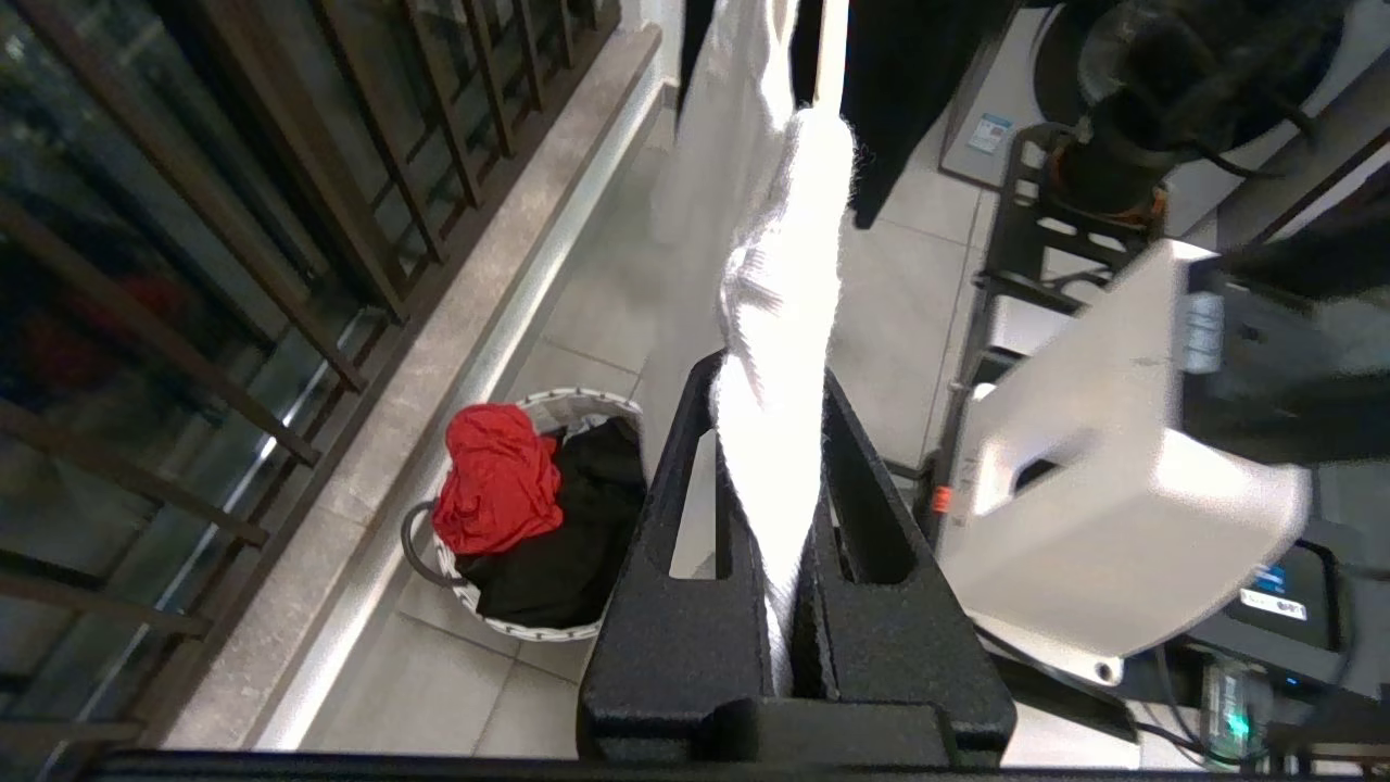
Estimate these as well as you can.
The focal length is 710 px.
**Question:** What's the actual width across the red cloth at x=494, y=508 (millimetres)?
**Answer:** 158 millimeters

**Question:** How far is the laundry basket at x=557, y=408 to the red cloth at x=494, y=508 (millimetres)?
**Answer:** 192 millimeters

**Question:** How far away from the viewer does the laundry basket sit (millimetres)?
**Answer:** 1078 millimeters

